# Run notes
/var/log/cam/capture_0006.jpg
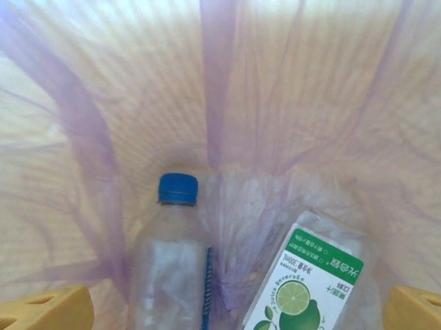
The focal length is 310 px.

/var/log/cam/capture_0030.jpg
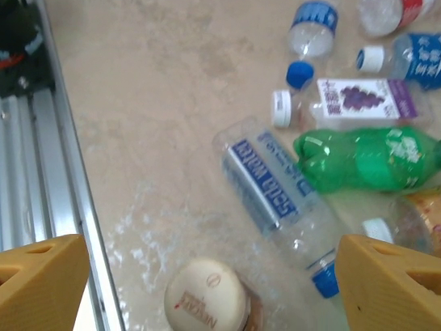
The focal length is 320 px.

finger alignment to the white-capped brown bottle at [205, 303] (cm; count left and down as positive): (+0.2, +3.9)
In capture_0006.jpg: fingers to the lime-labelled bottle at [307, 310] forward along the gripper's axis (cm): 8.4
